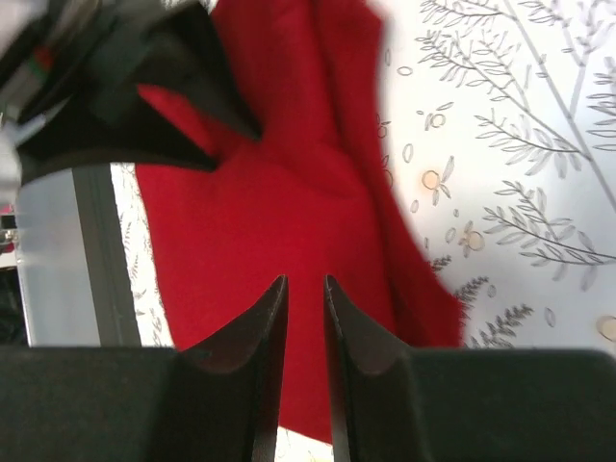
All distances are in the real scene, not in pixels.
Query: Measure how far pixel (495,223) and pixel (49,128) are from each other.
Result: In the real scene, pixel (495,223) and pixel (49,128) are separated by 190 mm, point to point.
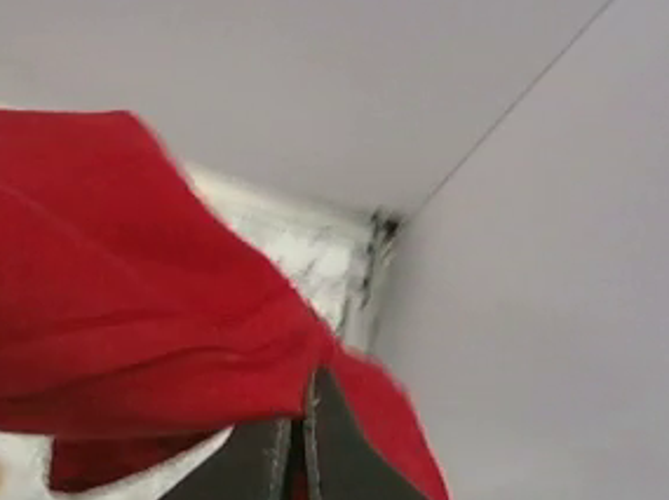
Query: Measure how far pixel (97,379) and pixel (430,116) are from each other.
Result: In the real scene, pixel (97,379) and pixel (430,116) are separated by 507 mm, point to point.
